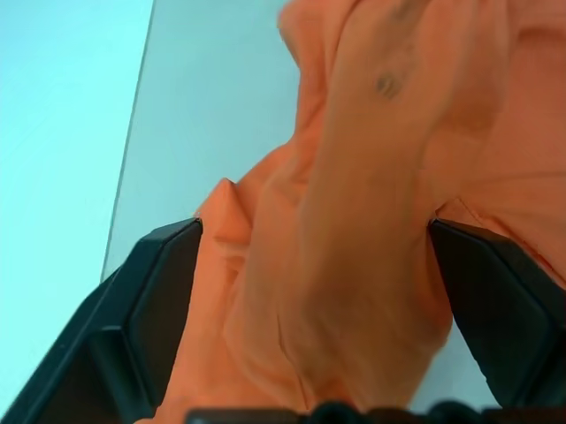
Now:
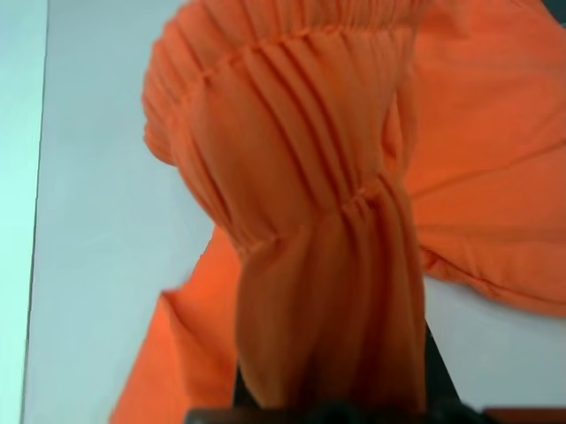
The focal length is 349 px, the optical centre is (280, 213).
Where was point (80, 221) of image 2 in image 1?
[185, 14]
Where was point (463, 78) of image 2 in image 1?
out of view
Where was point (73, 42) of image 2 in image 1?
out of view
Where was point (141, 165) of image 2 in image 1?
out of view
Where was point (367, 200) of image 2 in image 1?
moved
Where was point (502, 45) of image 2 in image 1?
out of view
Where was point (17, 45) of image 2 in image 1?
out of view
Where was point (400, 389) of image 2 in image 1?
on the gripper
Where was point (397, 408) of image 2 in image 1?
on the gripper
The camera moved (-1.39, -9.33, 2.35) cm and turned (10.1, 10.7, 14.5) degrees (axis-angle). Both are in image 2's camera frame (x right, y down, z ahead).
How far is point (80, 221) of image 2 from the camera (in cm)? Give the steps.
Same point in image 1: (185, 14)
Lens distortion: small
Corrected for the turn = (185, 14) rotated by (-10.1, -10.7, -14.5) degrees = (80, 113)
Parallax in y = 113 - 221 = -108 px
Pixels from centre = 113 - 213 = -100 px
Depth = (focal length * move down - pixels from centre * move ahead) / parallax = (349 * (-9.33) - (-100) * 2.35) / (-108) = (-3256.17 - (-235)) / (-108) = -3021.17 / (-108) = 28.0 cm
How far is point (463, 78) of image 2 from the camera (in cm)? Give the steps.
Same point in image 1: out of view, so can't triangulate
Estimated depth: about 21.8 cm
